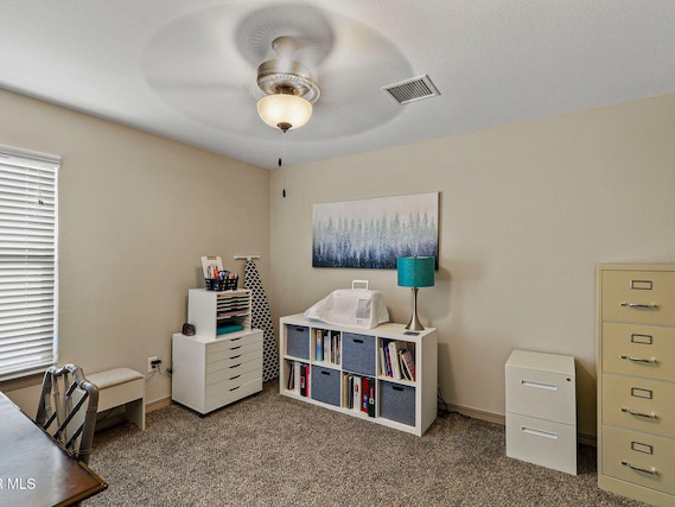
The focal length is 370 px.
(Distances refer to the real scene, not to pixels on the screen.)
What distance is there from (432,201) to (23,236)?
301 cm

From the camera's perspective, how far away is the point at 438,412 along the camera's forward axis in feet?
10.1

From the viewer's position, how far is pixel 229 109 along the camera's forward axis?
2541mm

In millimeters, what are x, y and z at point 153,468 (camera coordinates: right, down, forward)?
(-1135, 1324, 2237)

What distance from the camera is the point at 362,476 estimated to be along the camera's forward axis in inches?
86.8

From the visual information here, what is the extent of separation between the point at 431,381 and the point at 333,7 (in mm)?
2560

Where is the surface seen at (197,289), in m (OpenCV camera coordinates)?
(-1.31, 0.33, 3.40)

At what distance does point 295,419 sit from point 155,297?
61.5 inches

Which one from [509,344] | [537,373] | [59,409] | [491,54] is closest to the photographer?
[59,409]

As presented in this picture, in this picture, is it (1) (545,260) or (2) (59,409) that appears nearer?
(2) (59,409)

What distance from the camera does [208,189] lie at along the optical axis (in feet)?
11.7

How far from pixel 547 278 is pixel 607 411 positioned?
0.93 metres

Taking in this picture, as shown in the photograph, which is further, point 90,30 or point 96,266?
point 96,266

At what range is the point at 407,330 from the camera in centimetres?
295

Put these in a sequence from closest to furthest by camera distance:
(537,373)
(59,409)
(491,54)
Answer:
(59,409) < (491,54) < (537,373)

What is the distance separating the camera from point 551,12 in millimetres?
1560

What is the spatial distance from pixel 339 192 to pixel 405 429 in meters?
2.22

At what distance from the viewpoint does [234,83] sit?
2.16m

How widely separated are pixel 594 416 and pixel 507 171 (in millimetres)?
1846

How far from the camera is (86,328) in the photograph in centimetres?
265

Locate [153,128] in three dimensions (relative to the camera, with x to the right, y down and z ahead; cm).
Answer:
(-149, -101, 294)

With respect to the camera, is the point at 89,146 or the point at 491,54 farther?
the point at 89,146

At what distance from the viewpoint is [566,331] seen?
263cm
